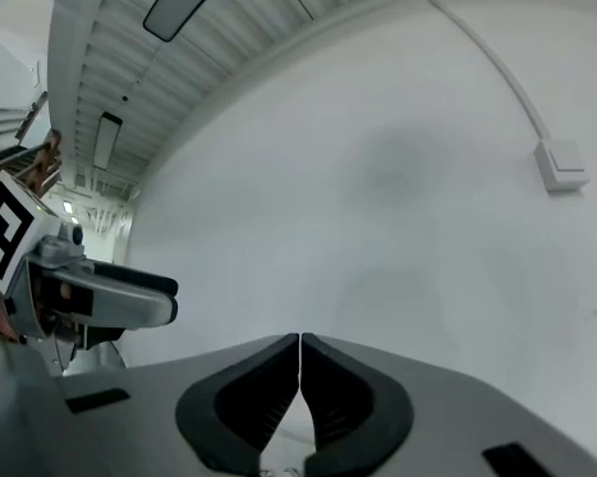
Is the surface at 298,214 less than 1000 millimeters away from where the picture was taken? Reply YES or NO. YES
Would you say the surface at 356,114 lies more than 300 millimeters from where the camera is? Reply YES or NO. YES
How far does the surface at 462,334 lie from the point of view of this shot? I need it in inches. 9 inches.
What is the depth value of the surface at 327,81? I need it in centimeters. Roughly 54 centimeters.
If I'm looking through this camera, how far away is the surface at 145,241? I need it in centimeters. About 136 centimeters from the camera.
